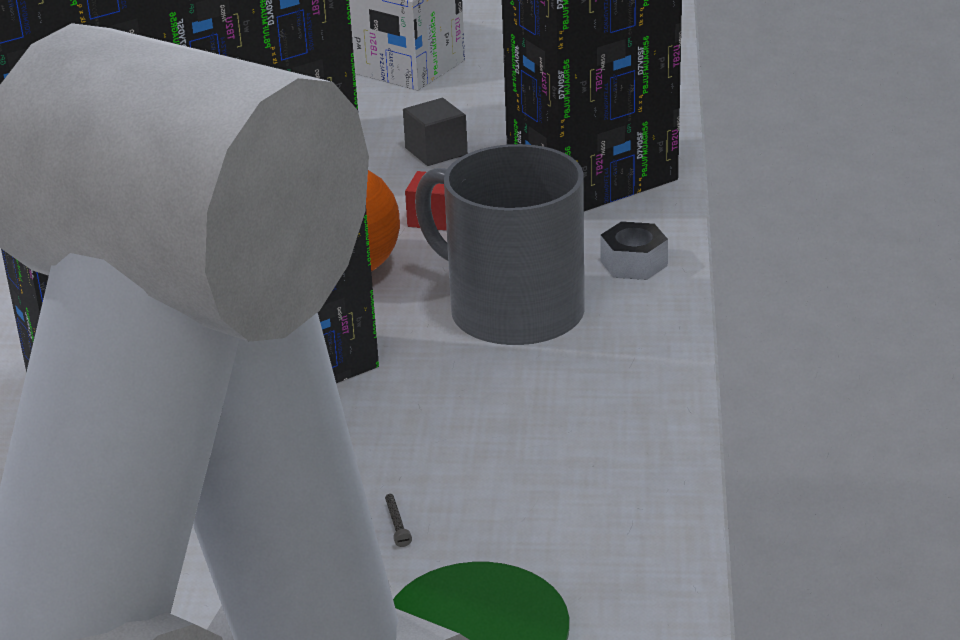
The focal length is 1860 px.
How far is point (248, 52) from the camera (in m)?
0.98
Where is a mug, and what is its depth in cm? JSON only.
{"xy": [510, 249], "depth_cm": 110.5}
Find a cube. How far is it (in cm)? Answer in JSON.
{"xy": [435, 131], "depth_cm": 133.2}
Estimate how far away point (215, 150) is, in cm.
48.2
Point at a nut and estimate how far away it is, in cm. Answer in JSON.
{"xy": [634, 250], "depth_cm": 119.2}
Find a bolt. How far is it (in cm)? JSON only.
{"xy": [401, 532], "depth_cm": 97.7}
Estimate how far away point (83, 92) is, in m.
0.51
